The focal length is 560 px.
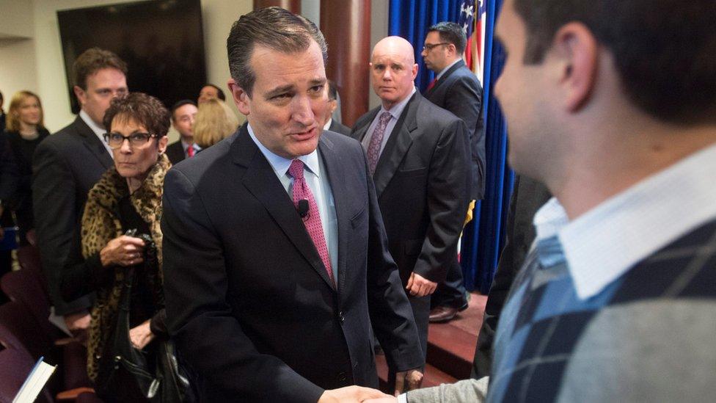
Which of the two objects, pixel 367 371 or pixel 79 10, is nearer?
pixel 367 371

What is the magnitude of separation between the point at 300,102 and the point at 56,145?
1.41 metres

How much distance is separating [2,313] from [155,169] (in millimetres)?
921

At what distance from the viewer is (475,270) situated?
4.34m

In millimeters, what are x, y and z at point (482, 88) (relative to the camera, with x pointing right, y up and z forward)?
(874, 794, 3939)

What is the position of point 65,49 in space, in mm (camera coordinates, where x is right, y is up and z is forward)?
(-3713, 1929, 7117)

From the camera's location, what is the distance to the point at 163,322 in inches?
67.8

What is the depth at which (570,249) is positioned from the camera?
531 mm

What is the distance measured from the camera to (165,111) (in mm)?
2066

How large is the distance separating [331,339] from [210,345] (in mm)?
294

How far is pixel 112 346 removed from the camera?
1.78m

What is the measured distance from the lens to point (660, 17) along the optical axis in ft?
1.48

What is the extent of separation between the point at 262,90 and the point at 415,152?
1524 mm

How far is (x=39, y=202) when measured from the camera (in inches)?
87.4

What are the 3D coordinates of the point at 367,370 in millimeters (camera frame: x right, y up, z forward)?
(25, -454, 1507)

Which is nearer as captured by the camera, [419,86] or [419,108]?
[419,108]

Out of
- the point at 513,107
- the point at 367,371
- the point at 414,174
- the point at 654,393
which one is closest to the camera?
the point at 654,393

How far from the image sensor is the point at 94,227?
1882 mm

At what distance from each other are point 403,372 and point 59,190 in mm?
1562

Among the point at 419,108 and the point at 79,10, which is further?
the point at 79,10

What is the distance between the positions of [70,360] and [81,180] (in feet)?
2.64

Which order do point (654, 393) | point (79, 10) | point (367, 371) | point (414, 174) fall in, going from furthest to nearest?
point (79, 10) > point (414, 174) > point (367, 371) > point (654, 393)

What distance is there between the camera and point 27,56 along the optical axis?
7898 mm
